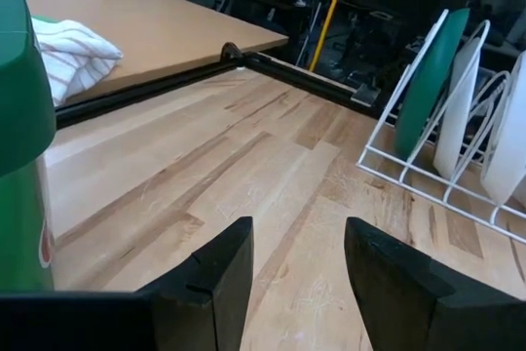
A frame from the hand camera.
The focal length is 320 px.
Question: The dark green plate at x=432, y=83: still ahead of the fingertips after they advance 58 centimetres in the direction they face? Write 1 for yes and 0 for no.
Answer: 0

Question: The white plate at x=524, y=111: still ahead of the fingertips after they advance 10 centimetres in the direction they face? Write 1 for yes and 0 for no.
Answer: 1

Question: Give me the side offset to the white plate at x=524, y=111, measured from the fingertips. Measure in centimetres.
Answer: 29.3 centimetres right, approximately.

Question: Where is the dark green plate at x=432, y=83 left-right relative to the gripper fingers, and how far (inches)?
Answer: About 9.0 inches right.

